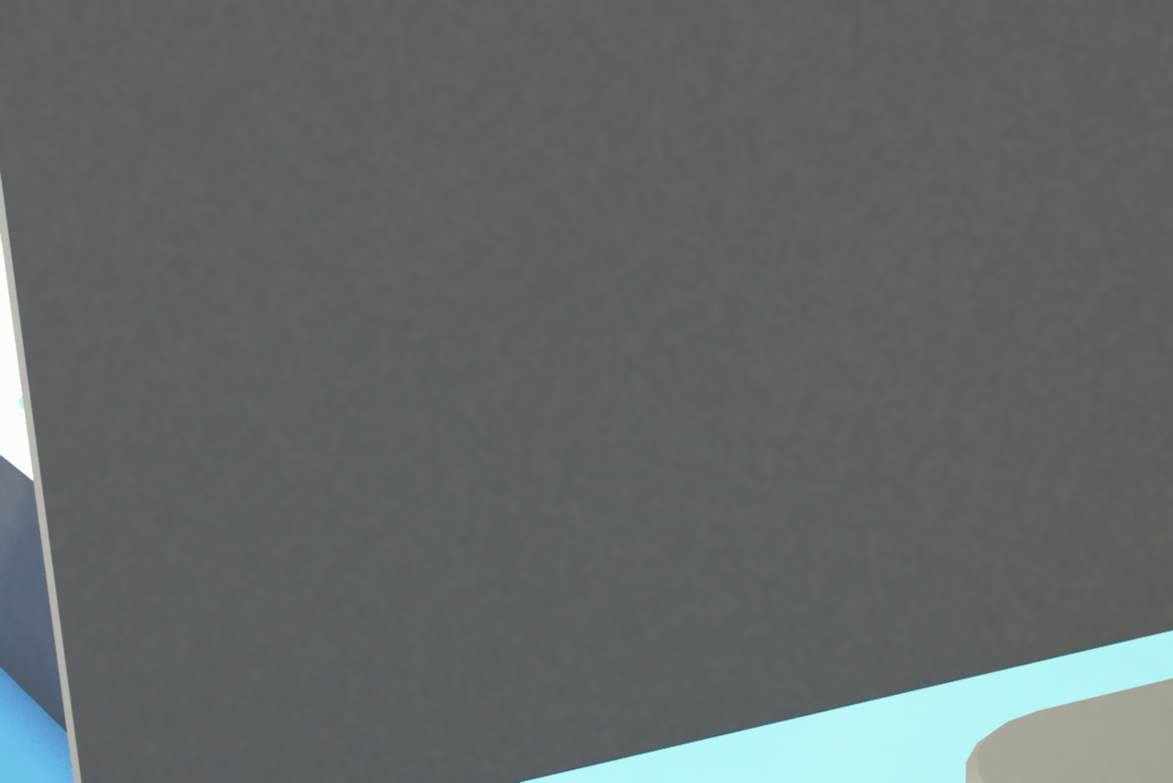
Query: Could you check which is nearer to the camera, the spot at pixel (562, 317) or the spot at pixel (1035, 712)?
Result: the spot at pixel (562, 317)
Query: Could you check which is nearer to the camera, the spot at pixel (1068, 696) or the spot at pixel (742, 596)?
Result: the spot at pixel (742, 596)
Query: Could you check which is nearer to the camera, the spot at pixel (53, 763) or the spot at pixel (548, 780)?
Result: the spot at pixel (548, 780)
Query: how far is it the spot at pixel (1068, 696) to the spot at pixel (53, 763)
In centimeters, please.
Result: 165.7cm
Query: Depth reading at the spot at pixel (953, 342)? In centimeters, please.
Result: 34.5cm
